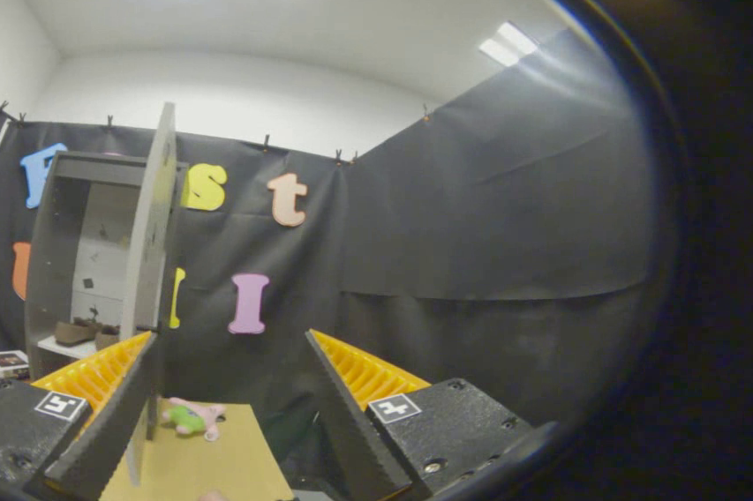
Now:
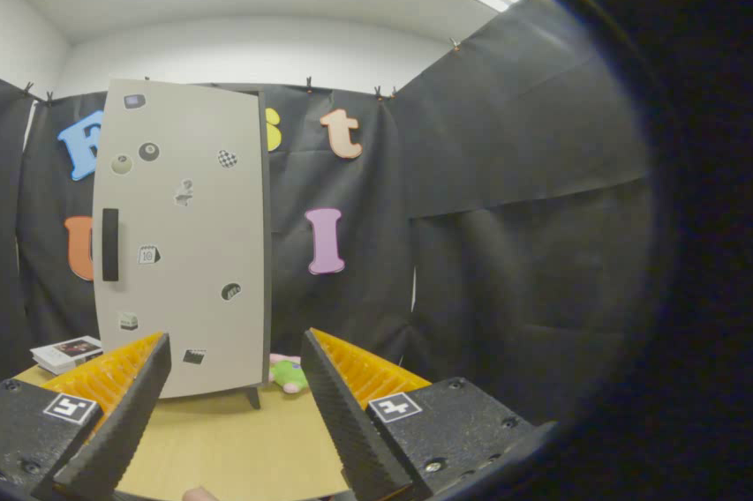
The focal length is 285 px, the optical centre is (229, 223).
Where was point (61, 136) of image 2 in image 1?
[23, 161]
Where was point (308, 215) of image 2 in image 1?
[235, 278]
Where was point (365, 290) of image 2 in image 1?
[282, 354]
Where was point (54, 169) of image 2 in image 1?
[11, 193]
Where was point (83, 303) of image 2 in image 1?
[18, 320]
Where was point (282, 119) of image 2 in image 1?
[229, 178]
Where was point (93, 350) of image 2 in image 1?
[20, 365]
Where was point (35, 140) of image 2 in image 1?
[0, 160]
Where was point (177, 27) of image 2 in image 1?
[165, 59]
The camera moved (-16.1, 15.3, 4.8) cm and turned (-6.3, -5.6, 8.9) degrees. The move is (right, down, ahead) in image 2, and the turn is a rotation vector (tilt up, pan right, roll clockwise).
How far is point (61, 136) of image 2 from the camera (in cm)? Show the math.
In image 1: (23, 161)
Lens distortion: too large to triangulate
Depth ≈ 111.9 cm
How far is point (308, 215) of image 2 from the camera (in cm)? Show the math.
In image 1: (235, 278)
Lens distortion: too large to triangulate
Depth ≈ 112.6 cm
